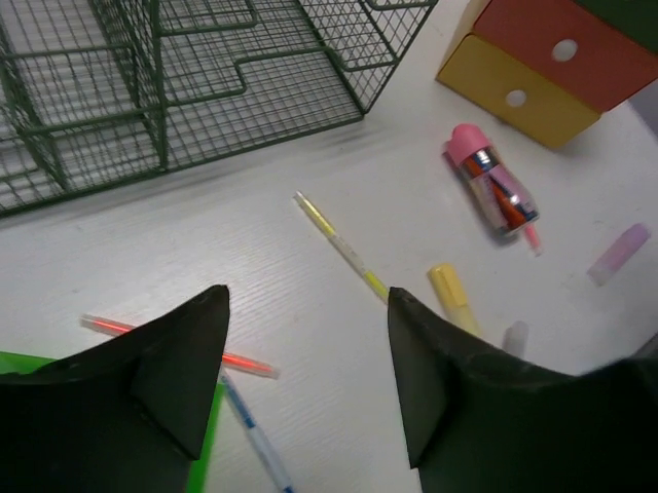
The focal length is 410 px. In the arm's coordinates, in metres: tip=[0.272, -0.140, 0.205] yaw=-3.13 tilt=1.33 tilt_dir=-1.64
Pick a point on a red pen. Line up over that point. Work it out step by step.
Red pen: at (250, 365)
Where the gripper would land: (238, 368)
Offset right in the image ≈ 0.009 m
Offset up in the image ≈ 0.003 m
Image right, in the arm's axes = (cos(yaw), sin(yaw)) = (cos(-3.13), sin(-3.13)) = (-1.000, -0.012)
Image up, in the arm's axes = (-sin(yaw), cos(yaw)) = (0.012, -1.000)
Move = offset right · image right + offset up · image up = 0.009 · (-1.000, -0.012) + 0.003 · (0.012, -1.000) = (-0.009, -0.003) m
Target = tip + move = (0.272, -0.140) + (-0.009, -0.003) = (0.263, -0.143) m
Length of the move = √((-0.009)² + (-0.003)²) = 0.009 m
Lined up to begin with (within 0.02 m)? 0.009 < 0.02, so yes
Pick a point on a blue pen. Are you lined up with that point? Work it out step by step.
Blue pen: at (252, 437)
Where the gripper would land: (238, 368)
Offset right in the image ≈ 0.014 m
Offset up in the image ≈ -0.050 m
Image right, in the arm's axes = (cos(yaw), sin(yaw)) = (cos(-3.13), sin(-3.13)) = (-1.000, -0.012)
Image up, in the arm's axes = (-sin(yaw), cos(yaw)) = (0.012, -1.000)
Move = offset right · image right + offset up · image up = 0.014 · (-1.000, -0.012) + (-0.050) · (0.012, -1.000) = (-0.015, 0.050) m
Target = tip + move = (0.272, -0.140) + (-0.015, 0.050) = (0.257, -0.090) m
Length of the move = √((-0.015)² + 0.050²) = 0.052 m
Lined up (within 0.02 m)? 0.052 ≥ 0.02, so no
